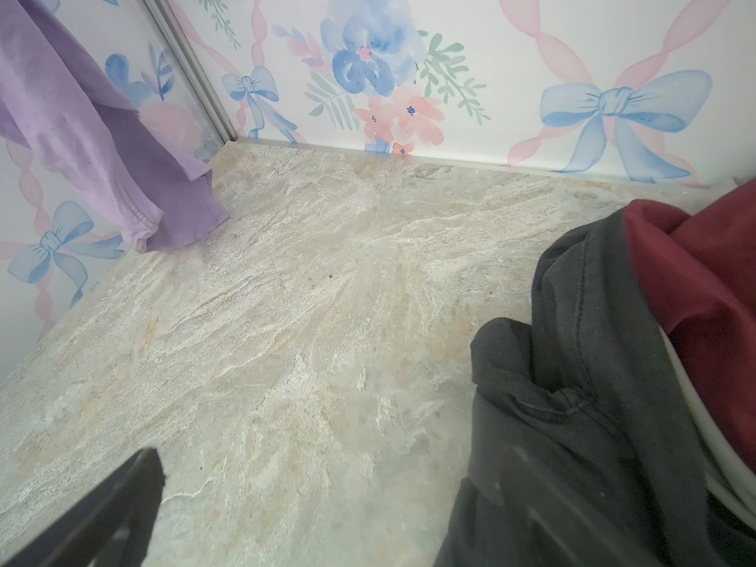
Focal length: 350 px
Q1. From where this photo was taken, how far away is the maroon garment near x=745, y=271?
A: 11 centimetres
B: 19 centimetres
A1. B

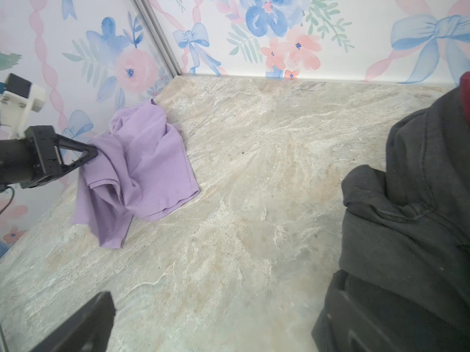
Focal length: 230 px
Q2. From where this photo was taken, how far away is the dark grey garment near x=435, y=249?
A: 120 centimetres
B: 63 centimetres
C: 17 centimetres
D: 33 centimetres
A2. C

